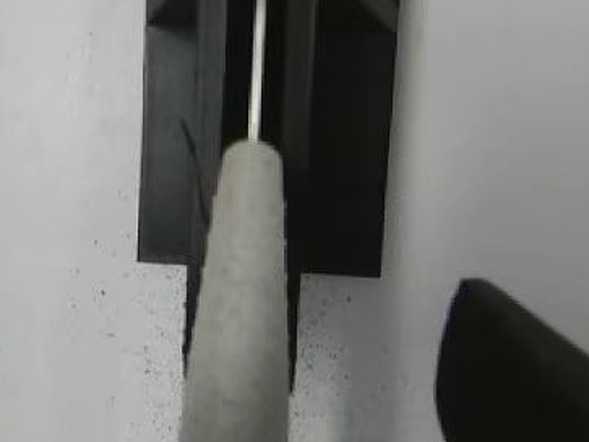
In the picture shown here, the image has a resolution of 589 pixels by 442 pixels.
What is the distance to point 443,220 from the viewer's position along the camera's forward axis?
26.2cm

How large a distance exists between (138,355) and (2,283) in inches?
2.04

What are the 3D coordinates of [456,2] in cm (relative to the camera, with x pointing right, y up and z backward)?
(5.0, 6.8, -25.0)

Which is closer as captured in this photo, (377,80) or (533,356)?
(533,356)

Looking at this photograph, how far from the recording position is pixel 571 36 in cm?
25.3

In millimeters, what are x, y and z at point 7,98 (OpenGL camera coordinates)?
(-94, 40, -253)

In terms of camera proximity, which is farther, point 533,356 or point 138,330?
point 138,330

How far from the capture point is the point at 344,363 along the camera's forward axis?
269mm

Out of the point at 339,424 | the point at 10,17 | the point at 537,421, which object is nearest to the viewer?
the point at 537,421

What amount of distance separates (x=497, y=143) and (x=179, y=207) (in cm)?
10.3

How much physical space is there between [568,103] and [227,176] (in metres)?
0.17

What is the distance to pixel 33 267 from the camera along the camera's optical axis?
262 mm

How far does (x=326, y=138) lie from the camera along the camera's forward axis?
0.25m

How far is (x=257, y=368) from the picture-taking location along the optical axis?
12.0cm

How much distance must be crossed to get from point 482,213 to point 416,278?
0.03 m

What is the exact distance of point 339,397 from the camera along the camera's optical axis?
27.1 cm

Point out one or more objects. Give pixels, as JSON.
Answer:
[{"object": "handle", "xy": [237, 379]}]

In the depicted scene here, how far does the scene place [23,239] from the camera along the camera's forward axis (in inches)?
10.24
